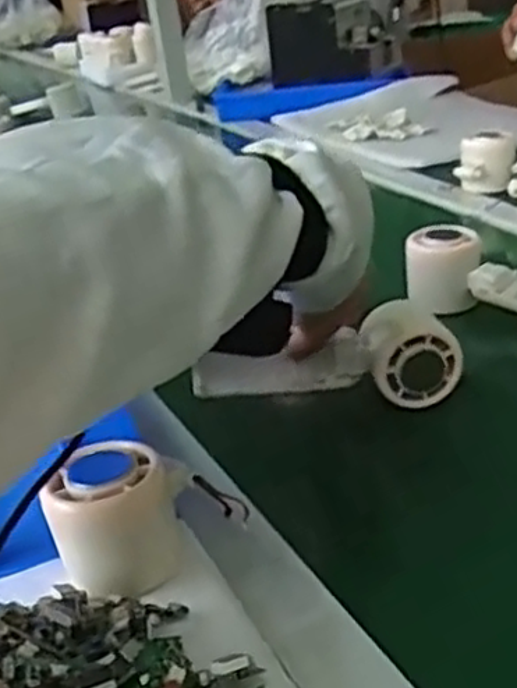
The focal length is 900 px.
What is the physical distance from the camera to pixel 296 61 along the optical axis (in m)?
1.444

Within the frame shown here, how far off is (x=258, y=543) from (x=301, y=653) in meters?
0.078

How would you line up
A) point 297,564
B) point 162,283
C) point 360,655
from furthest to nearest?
point 297,564 > point 360,655 > point 162,283

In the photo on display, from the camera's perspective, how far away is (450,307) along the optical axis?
0.693 meters

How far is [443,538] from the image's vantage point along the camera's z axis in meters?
0.821

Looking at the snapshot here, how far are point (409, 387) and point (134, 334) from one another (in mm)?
270

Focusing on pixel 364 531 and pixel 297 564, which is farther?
pixel 364 531

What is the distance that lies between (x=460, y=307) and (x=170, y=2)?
1242 millimetres

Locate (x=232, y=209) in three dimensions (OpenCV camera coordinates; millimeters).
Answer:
(-10, -52, 361)

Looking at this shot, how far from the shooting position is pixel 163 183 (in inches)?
13.43

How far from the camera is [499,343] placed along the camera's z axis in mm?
679

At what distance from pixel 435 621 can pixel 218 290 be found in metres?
0.584

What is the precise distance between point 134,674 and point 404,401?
286mm

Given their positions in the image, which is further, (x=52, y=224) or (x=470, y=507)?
(x=470, y=507)

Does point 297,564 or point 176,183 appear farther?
point 297,564

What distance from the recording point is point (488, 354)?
68.3cm

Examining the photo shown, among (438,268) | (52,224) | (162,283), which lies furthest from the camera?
(438,268)

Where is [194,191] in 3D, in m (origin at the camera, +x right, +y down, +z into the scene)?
(-0.023, -0.056, 0.348)

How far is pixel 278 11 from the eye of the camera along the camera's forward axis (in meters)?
1.434

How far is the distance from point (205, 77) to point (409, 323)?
49.90 inches

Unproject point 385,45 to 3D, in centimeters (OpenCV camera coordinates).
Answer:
(19.7, -45.4, 142.6)

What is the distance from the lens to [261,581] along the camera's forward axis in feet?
1.364

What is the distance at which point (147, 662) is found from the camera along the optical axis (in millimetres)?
334
